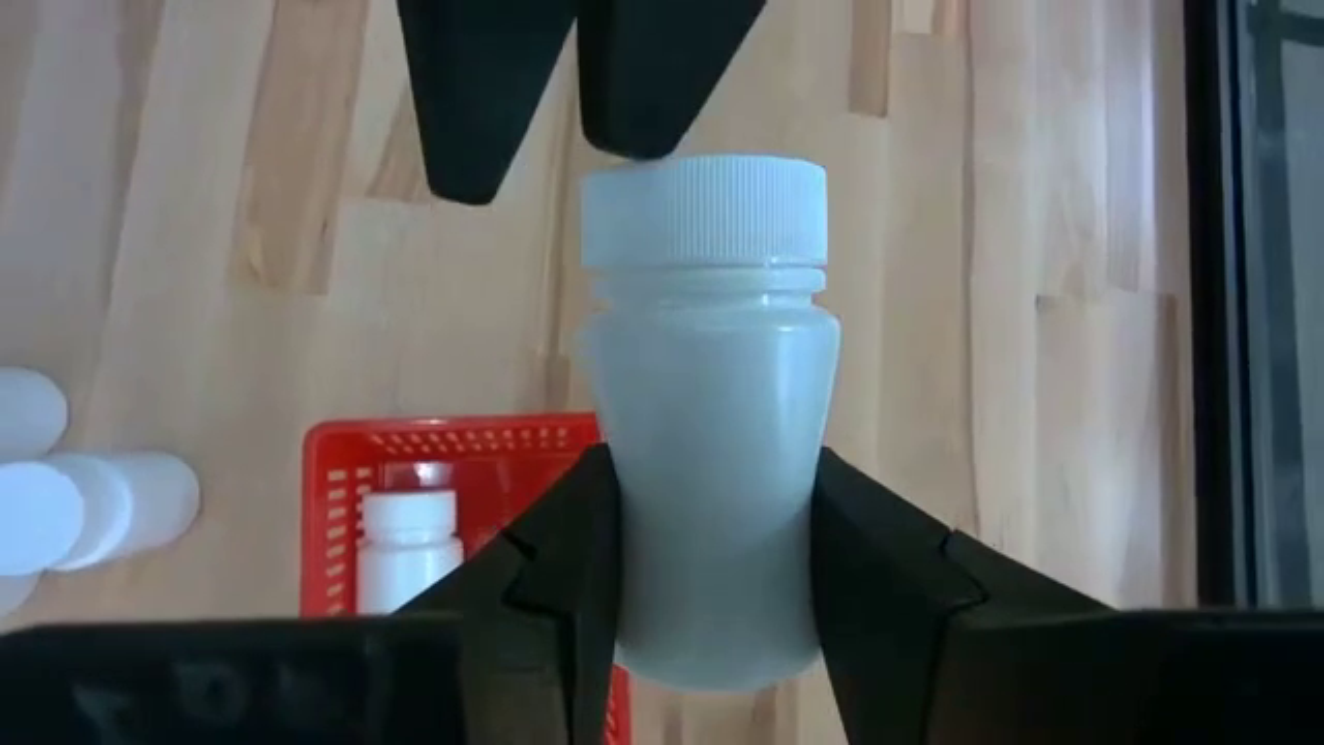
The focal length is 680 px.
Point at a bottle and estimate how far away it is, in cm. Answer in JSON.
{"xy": [710, 340], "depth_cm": 8.5}
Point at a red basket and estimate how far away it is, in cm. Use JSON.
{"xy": [489, 456], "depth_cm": 29.7}
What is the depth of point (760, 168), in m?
0.086
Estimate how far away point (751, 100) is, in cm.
34.5
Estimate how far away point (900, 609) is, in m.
0.071
